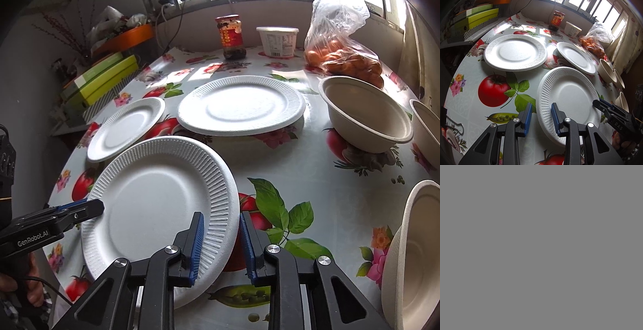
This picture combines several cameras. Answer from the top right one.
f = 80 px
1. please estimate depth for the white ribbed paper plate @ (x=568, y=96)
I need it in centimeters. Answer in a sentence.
The distance between the camera and the white ribbed paper plate @ (x=568, y=96) comes out to 15.5 cm.
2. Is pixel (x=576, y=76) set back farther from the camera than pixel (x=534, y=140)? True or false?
True
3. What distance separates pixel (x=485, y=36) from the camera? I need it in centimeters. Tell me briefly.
The camera sees pixel (x=485, y=36) at a depth of 17.6 cm.
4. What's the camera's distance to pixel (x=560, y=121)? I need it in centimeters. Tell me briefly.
The camera sees pixel (x=560, y=121) at a depth of 7.7 cm.
